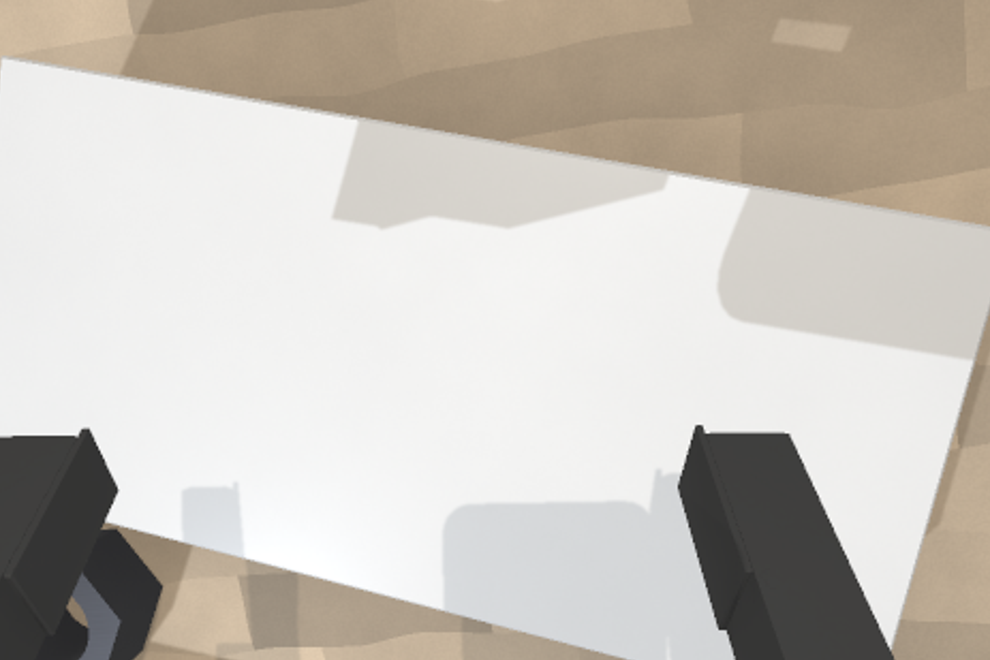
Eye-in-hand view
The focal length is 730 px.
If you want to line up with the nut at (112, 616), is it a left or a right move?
left
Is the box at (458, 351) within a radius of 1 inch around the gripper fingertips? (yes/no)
no
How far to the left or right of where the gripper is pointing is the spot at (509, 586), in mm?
right 20
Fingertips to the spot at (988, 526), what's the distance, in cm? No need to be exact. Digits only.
16
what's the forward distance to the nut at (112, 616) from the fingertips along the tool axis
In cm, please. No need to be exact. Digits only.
3
